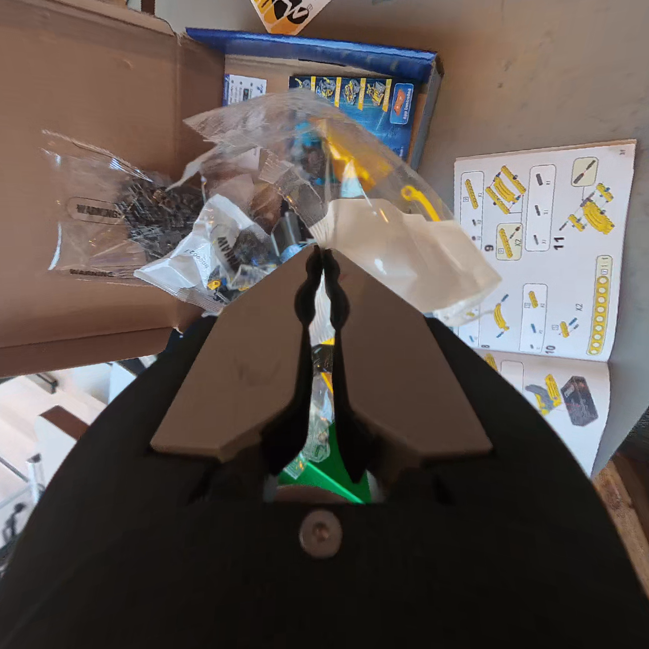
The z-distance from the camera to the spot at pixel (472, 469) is 0.065 m.
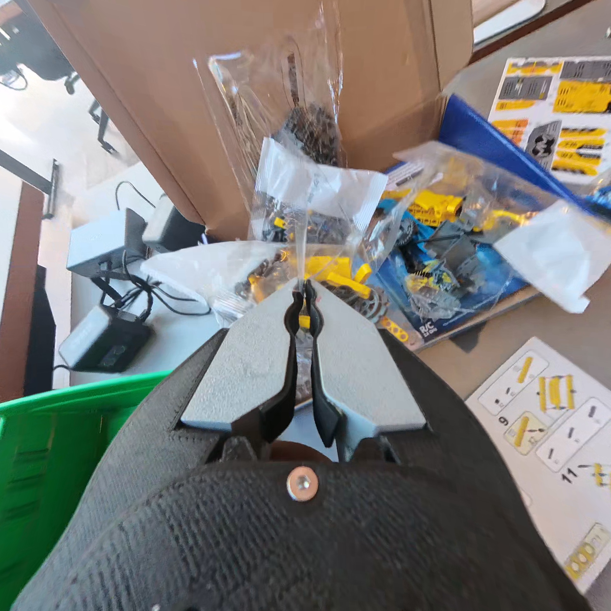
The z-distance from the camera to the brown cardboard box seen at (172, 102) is 0.251 m.
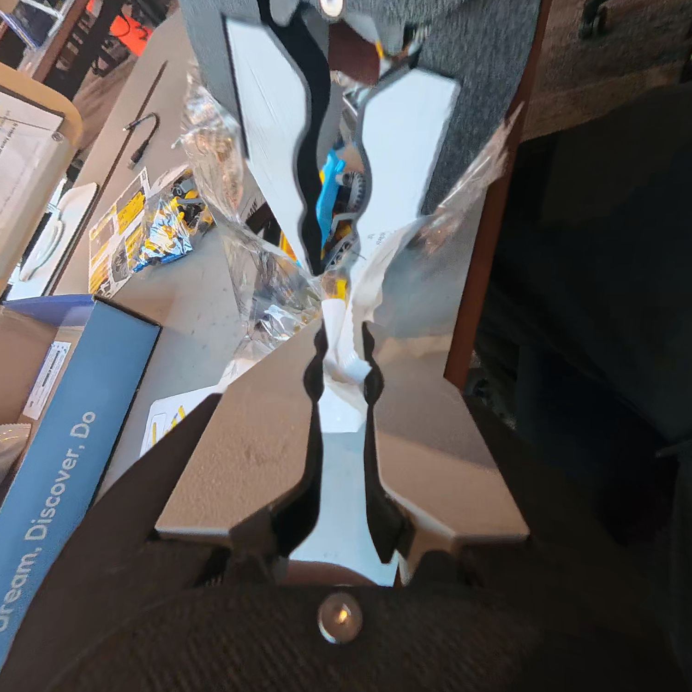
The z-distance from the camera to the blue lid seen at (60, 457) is 0.264 m.
